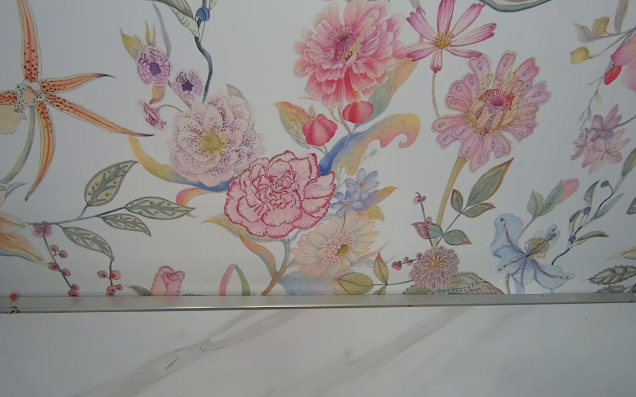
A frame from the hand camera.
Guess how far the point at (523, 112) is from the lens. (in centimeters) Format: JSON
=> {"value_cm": 51.1}
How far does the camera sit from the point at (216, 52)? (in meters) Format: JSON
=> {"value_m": 0.380}
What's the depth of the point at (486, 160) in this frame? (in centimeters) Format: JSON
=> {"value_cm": 53.8}
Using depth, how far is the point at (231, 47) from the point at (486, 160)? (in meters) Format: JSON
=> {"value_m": 0.389}
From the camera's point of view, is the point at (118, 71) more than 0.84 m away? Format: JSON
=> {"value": false}
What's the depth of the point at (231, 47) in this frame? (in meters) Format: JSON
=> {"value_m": 0.382}
